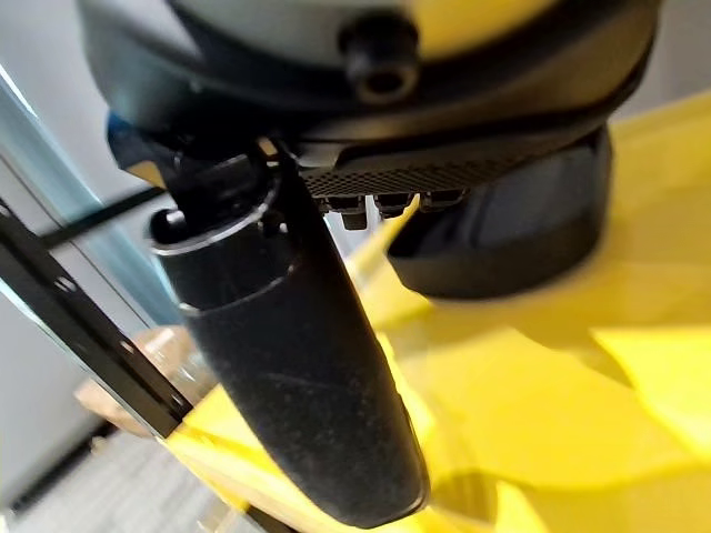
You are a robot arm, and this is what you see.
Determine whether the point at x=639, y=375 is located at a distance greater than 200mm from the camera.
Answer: Nope.
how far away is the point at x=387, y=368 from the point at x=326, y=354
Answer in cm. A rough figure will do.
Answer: 2cm.
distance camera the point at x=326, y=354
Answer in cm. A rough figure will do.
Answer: 6cm.
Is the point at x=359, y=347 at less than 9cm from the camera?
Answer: Yep.
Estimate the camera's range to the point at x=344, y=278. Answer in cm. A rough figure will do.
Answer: 6cm.
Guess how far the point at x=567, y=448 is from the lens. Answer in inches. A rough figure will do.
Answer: 4in.
